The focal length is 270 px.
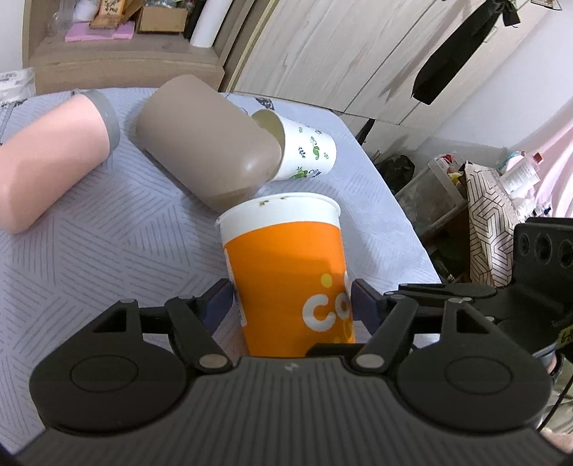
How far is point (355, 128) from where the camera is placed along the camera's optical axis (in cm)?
91.0

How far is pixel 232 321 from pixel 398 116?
1.040 m

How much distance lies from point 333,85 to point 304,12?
25.8 cm

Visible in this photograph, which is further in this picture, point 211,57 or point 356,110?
point 356,110

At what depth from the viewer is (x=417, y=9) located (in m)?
0.473

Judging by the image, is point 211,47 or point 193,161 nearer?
point 193,161

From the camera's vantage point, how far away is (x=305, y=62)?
1.848ft

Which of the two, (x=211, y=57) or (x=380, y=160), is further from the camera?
(x=380, y=160)

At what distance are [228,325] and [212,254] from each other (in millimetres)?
55

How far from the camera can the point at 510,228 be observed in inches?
19.91

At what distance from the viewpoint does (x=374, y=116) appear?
884mm

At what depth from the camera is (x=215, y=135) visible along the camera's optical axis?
0.173 metres

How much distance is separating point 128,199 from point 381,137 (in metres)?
1.073

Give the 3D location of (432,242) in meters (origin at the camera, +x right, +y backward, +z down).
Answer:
(0.604, -1.018, 0.092)

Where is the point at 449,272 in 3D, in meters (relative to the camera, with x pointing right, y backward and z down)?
(0.679, -0.976, 0.220)

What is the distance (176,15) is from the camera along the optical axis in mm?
456

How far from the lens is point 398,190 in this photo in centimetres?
123.2

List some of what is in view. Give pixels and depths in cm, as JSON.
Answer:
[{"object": "orange cup", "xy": [287, 272], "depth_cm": 13.7}]
